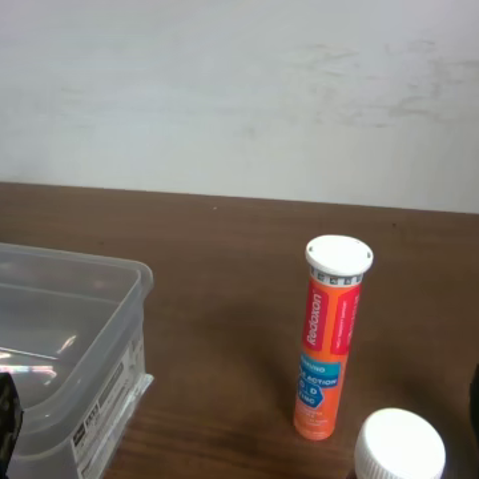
Q: Tell me if the tool tip is pointed at the container at <339, 257> with no more than 4.9cm of miss.
[A] Yes [B] No
A: B
Q: Alignment to the white cap at <398, 445>, two components please: lateral and vertical.
[A] 6.0cm right, then 5.8cm down [B] 6.0cm right, then 5.8cm up [C] 6.0cm left, then 5.8cm down [D] 6.0cm left, then 5.8cm up
A: A
Q: distance camera the container at <339, 257>
[A] 8.3cm [B] 13.5cm [C] 5.1cm [D] 21.9cm
A: D
Q: Along the gripper's forward direction, how far do the fingertips have left to the white cap at <398, 445>?
[A] 2.0cm [B] 3.6cm [C] 6.3cm
A: B
